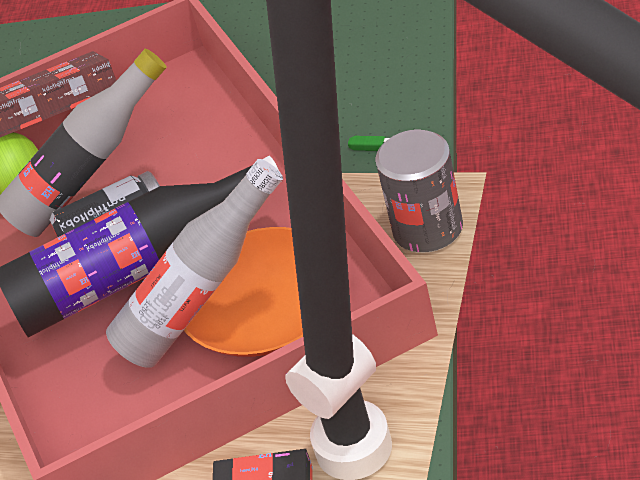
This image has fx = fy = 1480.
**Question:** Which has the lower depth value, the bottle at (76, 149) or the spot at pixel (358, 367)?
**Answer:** the spot at pixel (358, 367)

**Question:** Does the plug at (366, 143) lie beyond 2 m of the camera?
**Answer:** no

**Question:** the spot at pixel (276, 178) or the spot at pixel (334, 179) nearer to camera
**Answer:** the spot at pixel (334, 179)

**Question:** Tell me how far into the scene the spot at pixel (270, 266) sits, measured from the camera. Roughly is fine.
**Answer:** about 1.5 m

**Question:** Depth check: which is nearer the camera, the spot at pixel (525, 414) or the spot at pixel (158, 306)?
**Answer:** the spot at pixel (158, 306)

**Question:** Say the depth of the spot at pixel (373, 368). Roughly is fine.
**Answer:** about 1.3 m

